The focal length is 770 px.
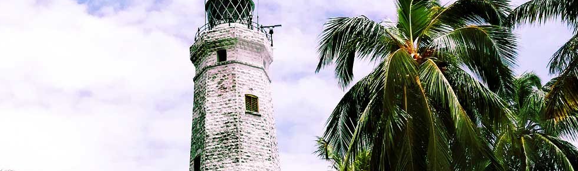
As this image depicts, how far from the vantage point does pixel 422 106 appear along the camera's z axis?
15.4 m

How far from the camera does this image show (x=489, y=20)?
17.2 meters

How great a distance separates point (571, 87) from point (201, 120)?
2059cm

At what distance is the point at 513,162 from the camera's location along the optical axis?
21417 mm

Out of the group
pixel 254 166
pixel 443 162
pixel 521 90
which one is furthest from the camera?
pixel 254 166

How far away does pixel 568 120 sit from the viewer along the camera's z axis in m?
22.5

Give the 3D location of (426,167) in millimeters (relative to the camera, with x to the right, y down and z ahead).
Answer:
(2680, 1597, 15234)

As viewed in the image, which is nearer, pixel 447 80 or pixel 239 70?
pixel 447 80

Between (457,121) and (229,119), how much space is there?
58.8ft

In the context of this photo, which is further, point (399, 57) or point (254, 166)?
point (254, 166)

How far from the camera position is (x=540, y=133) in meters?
22.0

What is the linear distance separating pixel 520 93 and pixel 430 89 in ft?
32.8

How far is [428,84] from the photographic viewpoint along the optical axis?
51.3ft

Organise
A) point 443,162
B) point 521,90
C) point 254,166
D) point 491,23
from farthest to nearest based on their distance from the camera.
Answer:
point 254,166 → point 521,90 → point 491,23 → point 443,162

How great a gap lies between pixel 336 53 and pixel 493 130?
3.77 metres

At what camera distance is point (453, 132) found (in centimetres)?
1619

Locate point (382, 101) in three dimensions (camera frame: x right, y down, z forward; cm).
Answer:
(185, 31, 1534)

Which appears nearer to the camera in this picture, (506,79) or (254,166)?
(506,79)

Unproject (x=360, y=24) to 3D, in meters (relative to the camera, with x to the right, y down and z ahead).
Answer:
(1.57, -1.34, 16.99)

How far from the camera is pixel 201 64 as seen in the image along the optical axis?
34.4m

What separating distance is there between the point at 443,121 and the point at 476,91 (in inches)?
36.9

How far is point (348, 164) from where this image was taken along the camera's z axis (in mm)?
19767

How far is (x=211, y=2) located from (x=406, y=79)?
864 inches
